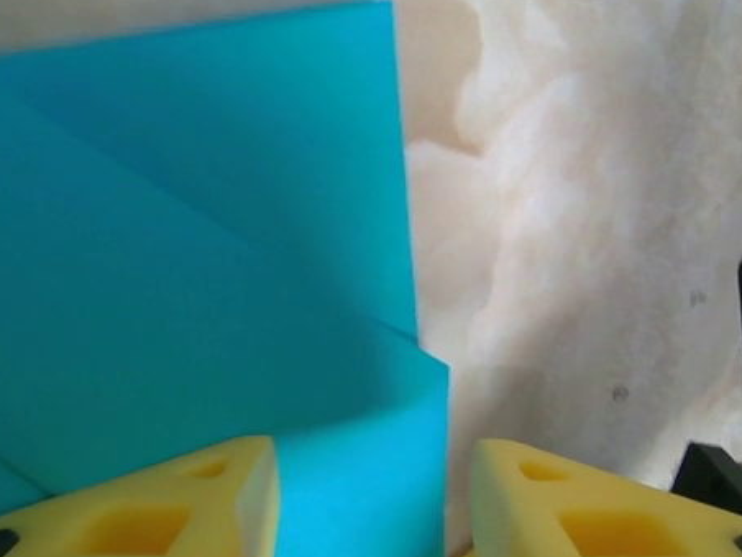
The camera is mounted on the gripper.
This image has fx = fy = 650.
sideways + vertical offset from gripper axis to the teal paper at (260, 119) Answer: The gripper should go 1.4 centimetres left and 5.0 centimetres up.
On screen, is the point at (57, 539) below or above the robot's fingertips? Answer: In the picture, the point at (57, 539) is below the robot's fingertips.
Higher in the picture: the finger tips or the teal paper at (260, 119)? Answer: In the picture, the teal paper at (260, 119) appears higher than the finger tips.
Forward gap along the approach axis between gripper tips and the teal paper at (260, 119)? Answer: Something like 0.8 centimetres.
